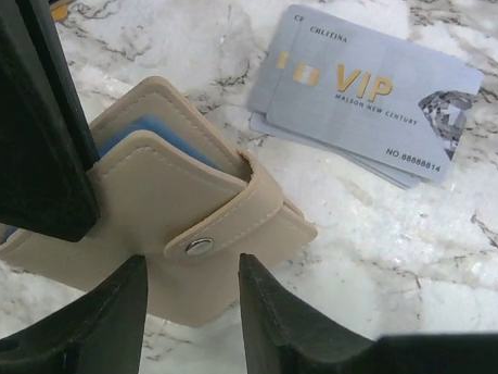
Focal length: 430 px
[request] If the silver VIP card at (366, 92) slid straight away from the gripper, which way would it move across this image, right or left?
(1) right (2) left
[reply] (1)
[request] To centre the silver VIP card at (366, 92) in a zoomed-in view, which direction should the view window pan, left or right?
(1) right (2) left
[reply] (1)
